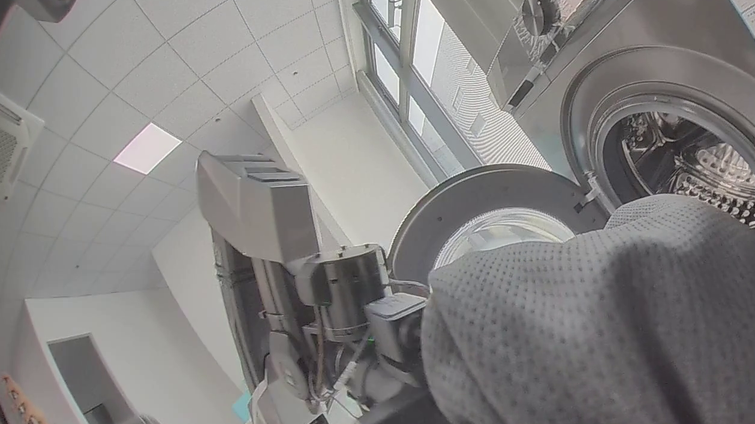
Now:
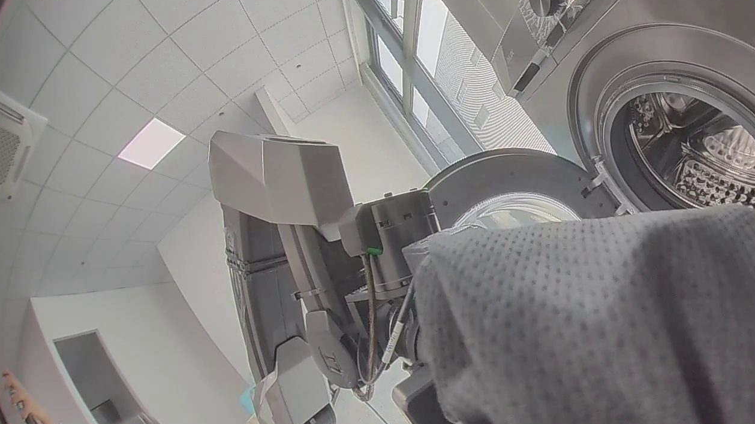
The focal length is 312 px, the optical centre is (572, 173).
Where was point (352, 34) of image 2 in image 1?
[349, 42]
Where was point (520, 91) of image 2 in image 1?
[514, 106]
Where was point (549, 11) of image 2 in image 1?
[542, 30]
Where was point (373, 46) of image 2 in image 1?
[370, 54]
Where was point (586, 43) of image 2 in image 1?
[579, 62]
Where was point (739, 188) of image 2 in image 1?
[732, 201]
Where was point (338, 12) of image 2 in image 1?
[335, 20]
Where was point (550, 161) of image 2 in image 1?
[543, 176]
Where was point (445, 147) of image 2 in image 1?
[441, 155]
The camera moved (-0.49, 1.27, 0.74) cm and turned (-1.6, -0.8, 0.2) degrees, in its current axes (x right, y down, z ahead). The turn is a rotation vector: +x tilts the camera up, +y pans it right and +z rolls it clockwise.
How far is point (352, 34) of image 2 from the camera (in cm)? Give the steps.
Same point in image 1: (349, 42)
Lens distortion: too large to triangulate
Depth ~ 281.5 cm
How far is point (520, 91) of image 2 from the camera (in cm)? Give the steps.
Same point in image 1: (514, 106)
Lens distortion: small
With the camera's turn undone = (514, 106) rotated by (1.6, 0.8, -0.2) degrees = (518, 97)
Parallax in y = 97 - 91 = 6 px, too small to triangulate
Depth ~ 62.7 cm
